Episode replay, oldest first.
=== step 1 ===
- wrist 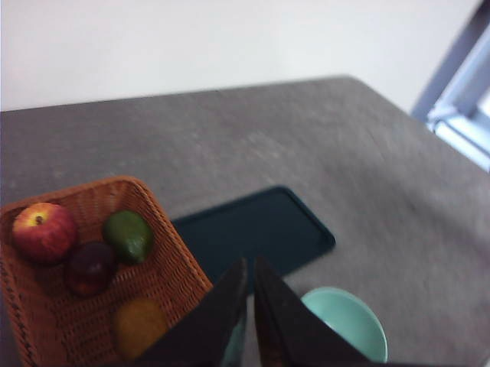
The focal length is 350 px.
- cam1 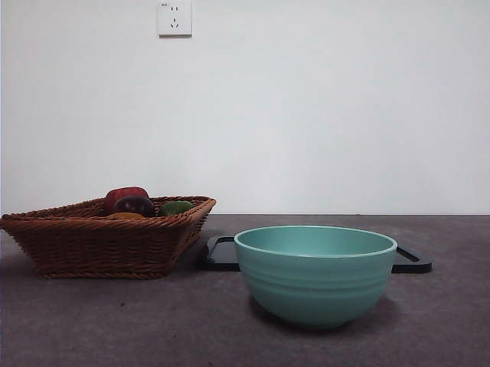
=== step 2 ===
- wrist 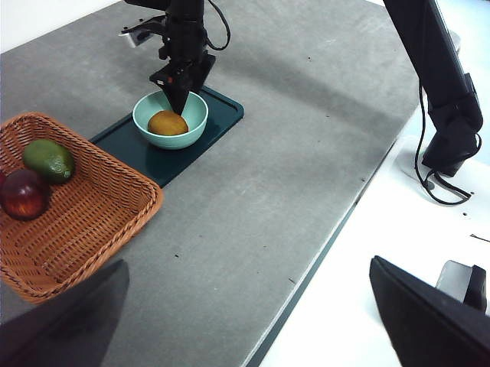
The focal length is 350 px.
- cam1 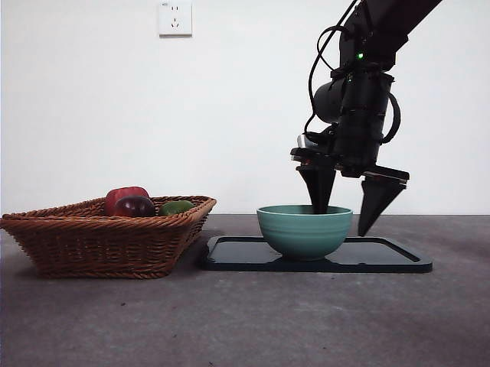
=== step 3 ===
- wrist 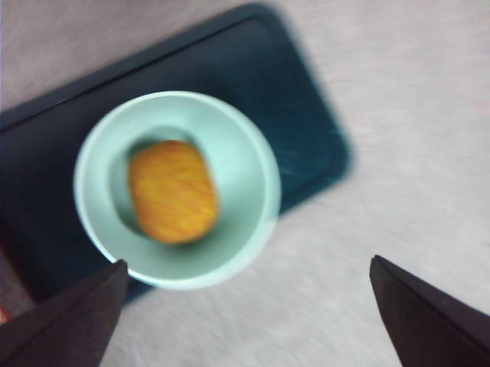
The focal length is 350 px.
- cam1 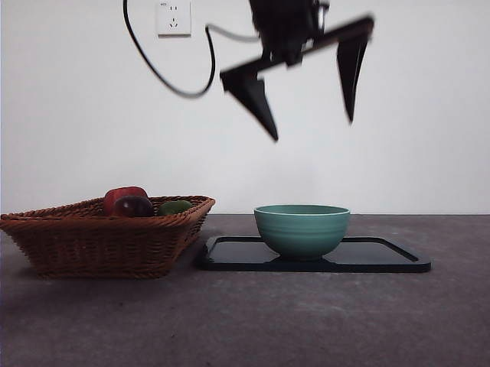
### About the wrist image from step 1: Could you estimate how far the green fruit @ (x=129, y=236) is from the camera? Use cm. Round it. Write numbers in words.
forty-five centimetres

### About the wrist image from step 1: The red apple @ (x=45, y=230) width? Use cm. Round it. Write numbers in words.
seven centimetres

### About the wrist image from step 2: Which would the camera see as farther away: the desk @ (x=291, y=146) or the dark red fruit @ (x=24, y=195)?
the desk

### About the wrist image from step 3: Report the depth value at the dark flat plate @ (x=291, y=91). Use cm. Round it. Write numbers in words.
twenty-nine centimetres

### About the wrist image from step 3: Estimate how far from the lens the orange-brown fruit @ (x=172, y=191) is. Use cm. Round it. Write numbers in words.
twenty-three centimetres

